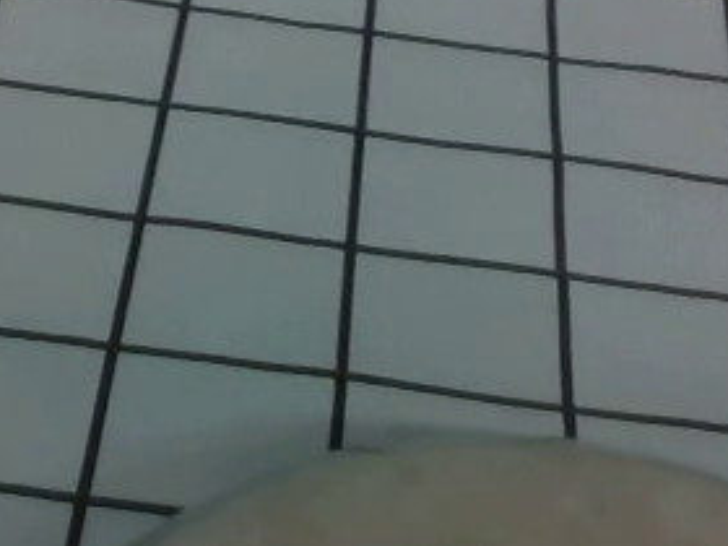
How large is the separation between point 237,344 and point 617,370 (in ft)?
0.284

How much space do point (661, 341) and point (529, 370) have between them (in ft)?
0.117

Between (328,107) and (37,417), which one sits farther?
(328,107)

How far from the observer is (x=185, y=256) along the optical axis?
37.0cm

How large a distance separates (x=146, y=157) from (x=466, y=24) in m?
0.116

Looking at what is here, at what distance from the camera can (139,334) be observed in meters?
0.347

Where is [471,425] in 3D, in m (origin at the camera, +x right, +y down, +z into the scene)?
(0.023, 0.033, 0.343)

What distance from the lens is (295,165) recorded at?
1.319ft

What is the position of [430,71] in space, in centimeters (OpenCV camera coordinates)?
(1.8, -5.6, 44.3)

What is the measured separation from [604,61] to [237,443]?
0.189 metres

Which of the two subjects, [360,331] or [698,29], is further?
[698,29]

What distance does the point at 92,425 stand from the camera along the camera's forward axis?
12.78 inches

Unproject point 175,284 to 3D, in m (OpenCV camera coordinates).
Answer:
(-0.043, 0.003, 0.361)

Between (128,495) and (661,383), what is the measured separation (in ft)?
0.416

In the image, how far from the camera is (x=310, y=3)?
45.9cm

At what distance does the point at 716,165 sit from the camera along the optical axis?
0.430 meters

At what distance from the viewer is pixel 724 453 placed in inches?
13.74

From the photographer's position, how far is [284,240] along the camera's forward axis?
37.9 centimetres

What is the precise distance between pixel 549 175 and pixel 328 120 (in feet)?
0.194

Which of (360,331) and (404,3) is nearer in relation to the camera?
(360,331)

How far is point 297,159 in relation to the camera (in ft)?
1.326
